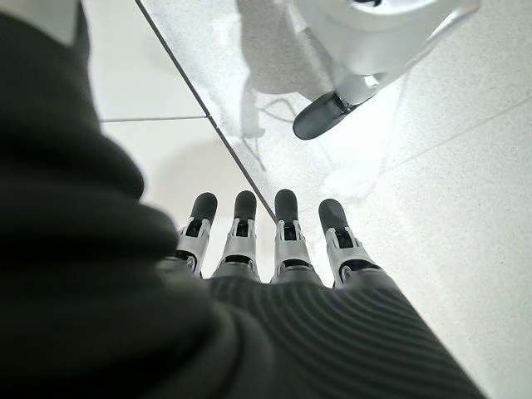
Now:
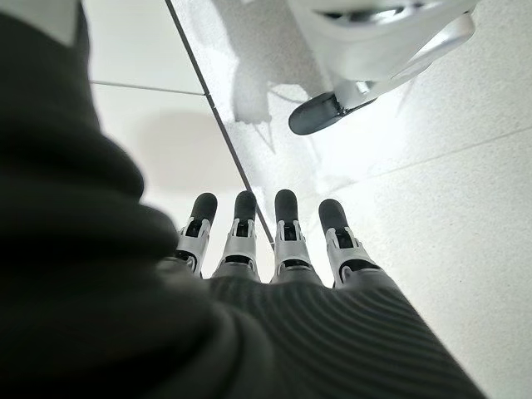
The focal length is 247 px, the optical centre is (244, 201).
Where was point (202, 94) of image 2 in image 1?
[203, 116]
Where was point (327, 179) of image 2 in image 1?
[342, 179]
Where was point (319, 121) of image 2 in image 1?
[324, 123]
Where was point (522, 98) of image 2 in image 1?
[527, 65]
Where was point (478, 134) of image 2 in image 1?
[490, 108]
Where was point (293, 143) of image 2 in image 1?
[301, 149]
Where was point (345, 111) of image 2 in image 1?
[349, 108]
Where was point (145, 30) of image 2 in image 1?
[142, 65]
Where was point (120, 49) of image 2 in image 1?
[122, 87]
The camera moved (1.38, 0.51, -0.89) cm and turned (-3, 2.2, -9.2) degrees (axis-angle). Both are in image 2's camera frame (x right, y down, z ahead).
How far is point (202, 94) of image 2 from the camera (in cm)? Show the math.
In image 1: (203, 116)
Lens distortion: small
Corrected for the turn = (203, 116) rotated by (3, -2.2, 9.2) degrees = (208, 94)
Disparity in x = 208 - 202 = 6 px, too small to triangulate
Depth ≈ 46.8 cm
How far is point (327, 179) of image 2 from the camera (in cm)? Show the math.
In image 1: (342, 179)
Lens distortion: small
Corrected for the turn = (342, 179) rotated by (3, -2.2, 9.2) degrees = (335, 181)
Disparity in x = 335 - 327 = 8 px, too small to triangulate
Depth ≈ 55.5 cm
